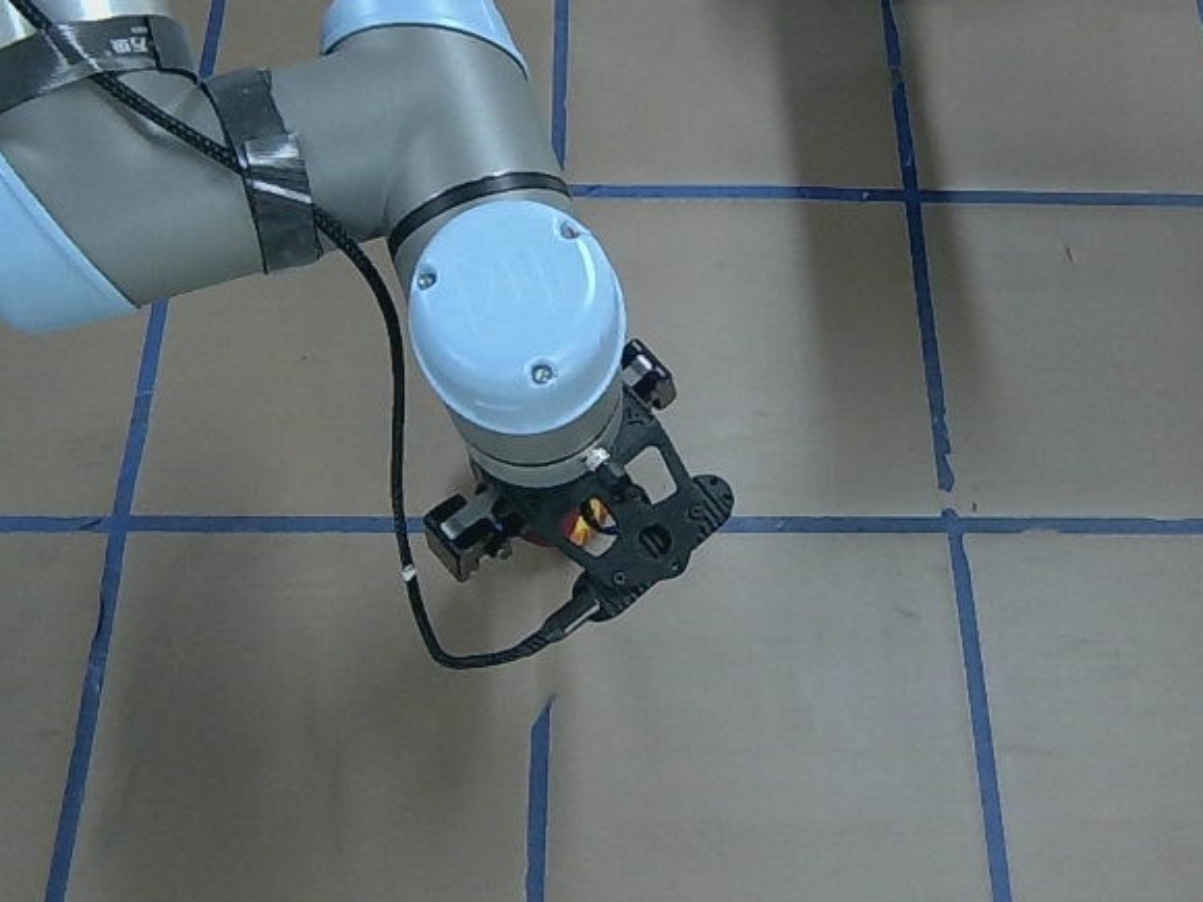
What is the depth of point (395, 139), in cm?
55.0
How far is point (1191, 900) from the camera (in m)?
0.765
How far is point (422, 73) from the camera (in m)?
0.560
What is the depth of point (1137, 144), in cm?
101.1
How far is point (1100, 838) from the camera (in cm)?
77.9
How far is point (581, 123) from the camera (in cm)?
99.8
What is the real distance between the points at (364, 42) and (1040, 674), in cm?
52.5
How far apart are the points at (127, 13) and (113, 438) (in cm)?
40.1
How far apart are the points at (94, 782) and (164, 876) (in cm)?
6.5
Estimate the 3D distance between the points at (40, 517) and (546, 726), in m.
0.319
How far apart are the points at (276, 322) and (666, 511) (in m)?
0.369
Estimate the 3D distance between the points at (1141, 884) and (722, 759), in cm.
23.0
